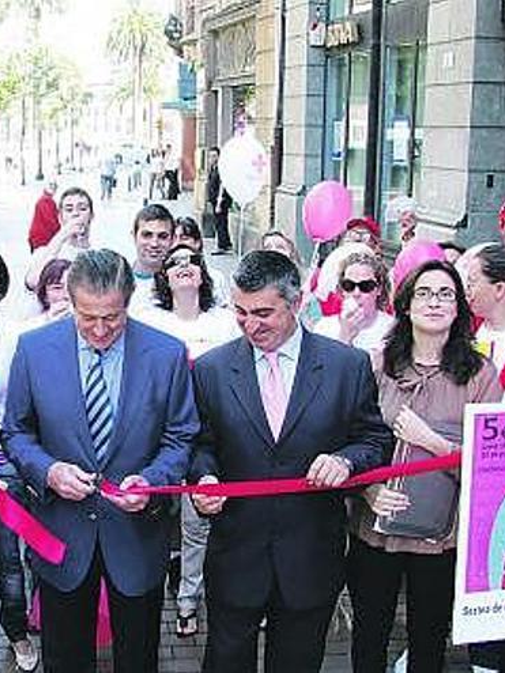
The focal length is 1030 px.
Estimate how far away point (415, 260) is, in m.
6.676
